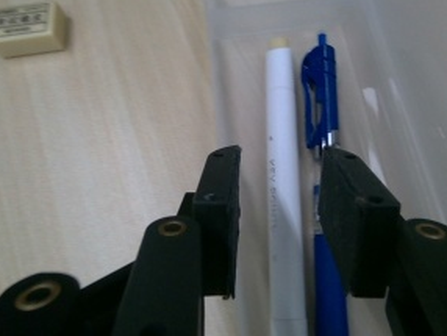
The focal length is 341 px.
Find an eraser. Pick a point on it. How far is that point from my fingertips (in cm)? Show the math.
Where the fingertips would meet: at (273, 168), depth ≈ 11.2 cm
Eraser: at (25, 28), depth ≈ 16.2 cm
Ahead = object depth - fingertip depth = 16.2 - 11.2 = 5.0 cm
Right of the fingertips ≈ -11.5 cm
Down from the fingertips ≈ -6.4 cm
Total distance = sqrt(ahead^2 + right^2 + down^2) = sqrt(5.0^2 + (-11.5)^2 + (-6.4)^2) = 14.1 cm
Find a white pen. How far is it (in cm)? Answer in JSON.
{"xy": [283, 102], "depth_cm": 14.6}
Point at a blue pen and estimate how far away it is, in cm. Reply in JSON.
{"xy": [322, 85], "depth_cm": 15.0}
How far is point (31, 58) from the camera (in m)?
0.17
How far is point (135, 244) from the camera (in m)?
0.14
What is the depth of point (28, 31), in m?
0.16
